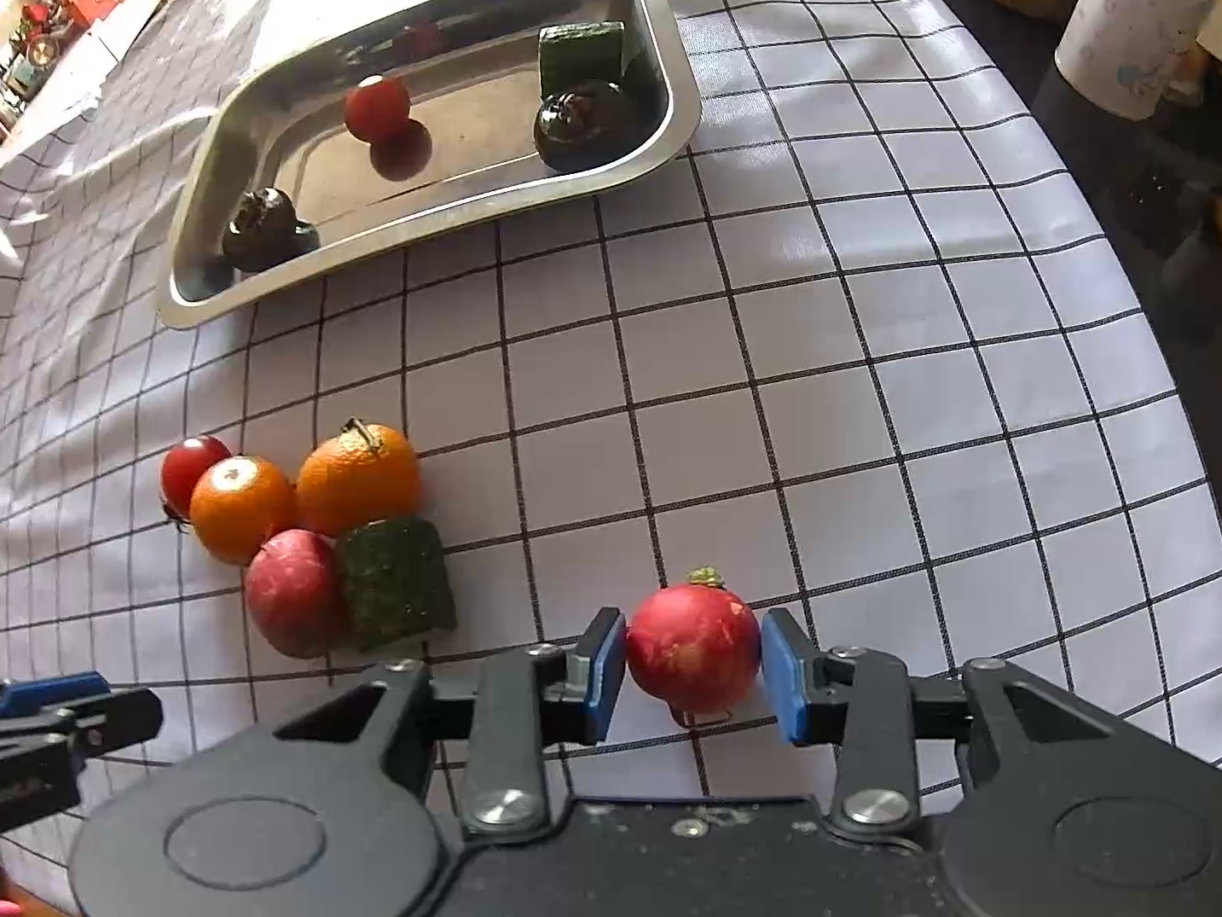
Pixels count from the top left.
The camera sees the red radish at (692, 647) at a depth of 0.126 meters.
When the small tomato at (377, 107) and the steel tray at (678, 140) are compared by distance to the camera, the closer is the steel tray.
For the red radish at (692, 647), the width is 0.028 meters.
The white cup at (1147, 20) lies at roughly 0.184 meters from the camera.
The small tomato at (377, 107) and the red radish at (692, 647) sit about 0.277 meters from each other.
